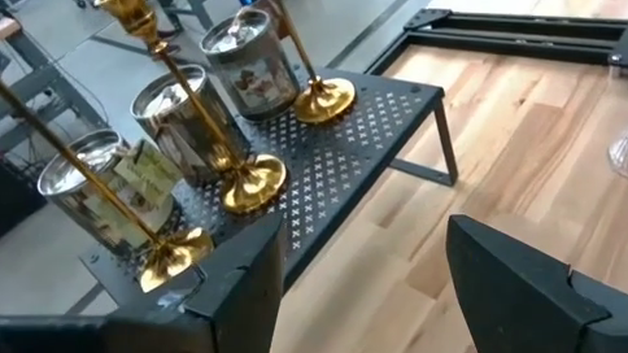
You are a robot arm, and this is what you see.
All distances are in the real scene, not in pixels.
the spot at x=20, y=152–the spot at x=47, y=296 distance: 1.25 metres
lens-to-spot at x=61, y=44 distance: 3.95 metres
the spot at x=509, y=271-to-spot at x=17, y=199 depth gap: 2.49 metres
